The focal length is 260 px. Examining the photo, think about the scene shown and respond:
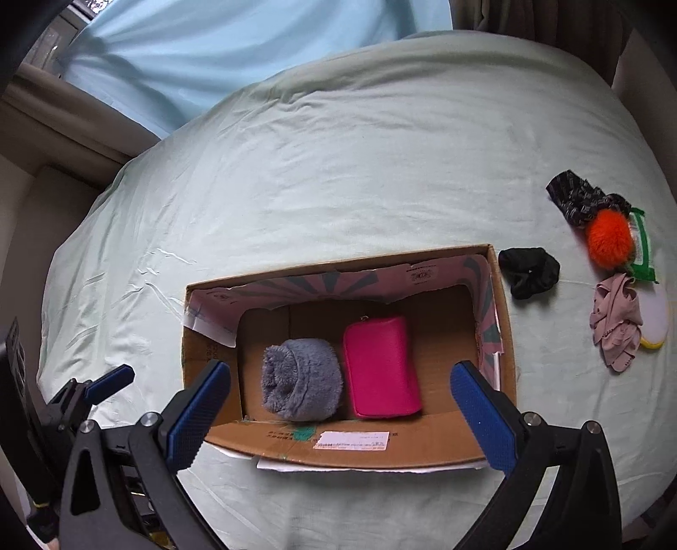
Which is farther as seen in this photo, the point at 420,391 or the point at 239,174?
the point at 239,174

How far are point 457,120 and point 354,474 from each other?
1.634 ft

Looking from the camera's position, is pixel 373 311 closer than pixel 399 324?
No

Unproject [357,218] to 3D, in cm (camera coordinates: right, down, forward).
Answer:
(2.5, -8.8, 31.8)

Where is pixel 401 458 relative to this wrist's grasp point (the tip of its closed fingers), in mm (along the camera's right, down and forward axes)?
(47, 92, 33)

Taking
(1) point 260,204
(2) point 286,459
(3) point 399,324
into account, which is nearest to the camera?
(2) point 286,459

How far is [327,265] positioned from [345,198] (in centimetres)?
15.4

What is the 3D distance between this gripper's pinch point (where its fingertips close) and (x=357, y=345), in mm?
123

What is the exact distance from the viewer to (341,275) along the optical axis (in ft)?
0.720

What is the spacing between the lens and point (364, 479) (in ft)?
0.783

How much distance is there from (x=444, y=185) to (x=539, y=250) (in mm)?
143

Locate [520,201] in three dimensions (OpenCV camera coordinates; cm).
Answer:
(22.7, -10.9, 25.0)

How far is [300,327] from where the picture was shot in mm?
304

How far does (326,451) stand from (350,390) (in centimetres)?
7.3

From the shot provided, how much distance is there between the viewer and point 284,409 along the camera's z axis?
0.238m

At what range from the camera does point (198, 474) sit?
30.4cm

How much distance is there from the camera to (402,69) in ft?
1.111

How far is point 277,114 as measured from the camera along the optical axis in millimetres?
423

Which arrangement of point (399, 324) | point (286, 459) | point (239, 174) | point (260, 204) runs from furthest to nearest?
point (239, 174)
point (260, 204)
point (399, 324)
point (286, 459)

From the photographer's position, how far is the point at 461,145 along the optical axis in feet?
0.956

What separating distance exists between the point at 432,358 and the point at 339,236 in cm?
18.2

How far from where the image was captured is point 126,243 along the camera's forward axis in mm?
537

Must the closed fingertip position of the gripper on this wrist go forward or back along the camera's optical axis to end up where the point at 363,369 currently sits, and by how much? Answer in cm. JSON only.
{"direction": "forward", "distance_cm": 11.1}

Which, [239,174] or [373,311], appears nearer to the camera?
[373,311]

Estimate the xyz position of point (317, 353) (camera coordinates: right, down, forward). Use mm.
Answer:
(-20, 63, 245)

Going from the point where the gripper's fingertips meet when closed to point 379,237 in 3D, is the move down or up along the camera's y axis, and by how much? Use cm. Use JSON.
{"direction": "up", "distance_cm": 9.7}

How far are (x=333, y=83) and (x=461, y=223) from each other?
37.0cm
